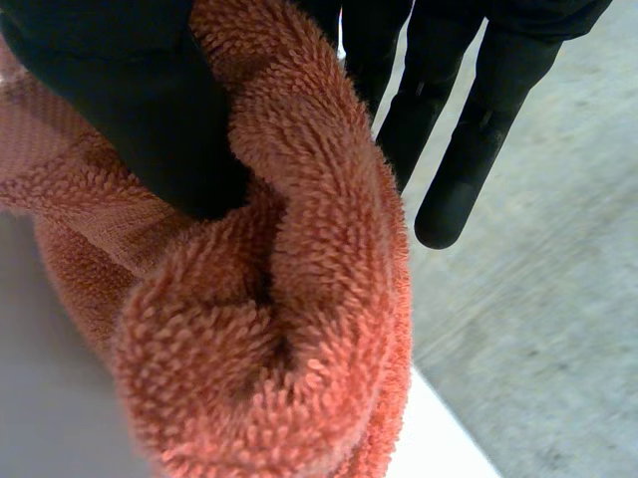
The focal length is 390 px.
Less than 36 centimetres from the camera: is that where the spot at [420, 391] is? -> no
